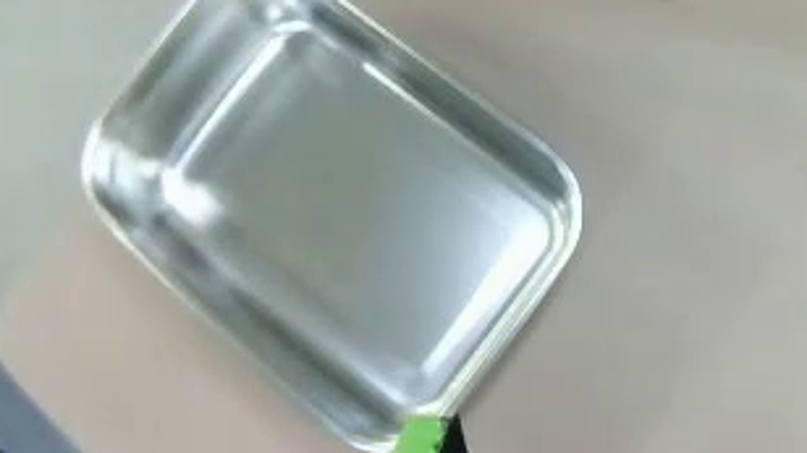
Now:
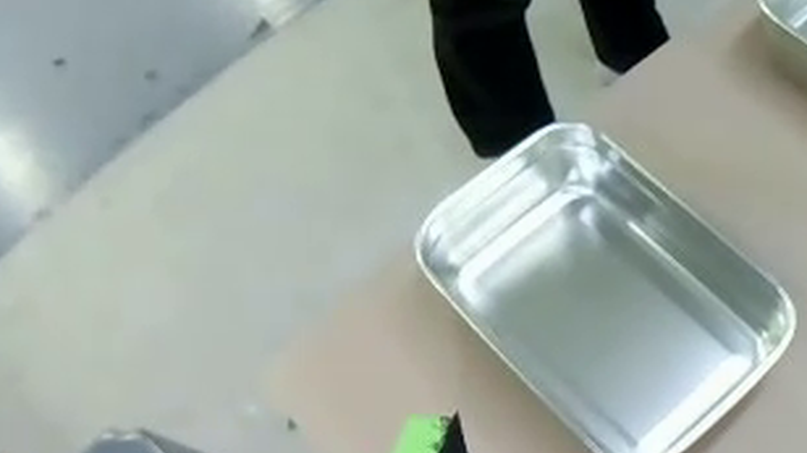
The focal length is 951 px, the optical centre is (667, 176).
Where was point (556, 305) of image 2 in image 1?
[290, 192]
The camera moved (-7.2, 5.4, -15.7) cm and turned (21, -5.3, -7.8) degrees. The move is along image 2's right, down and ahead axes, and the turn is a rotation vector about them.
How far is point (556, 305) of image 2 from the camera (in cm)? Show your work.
In image 1: (290, 192)
Lens distortion: too large to triangulate
Depth by eye ≈ 52.7 cm
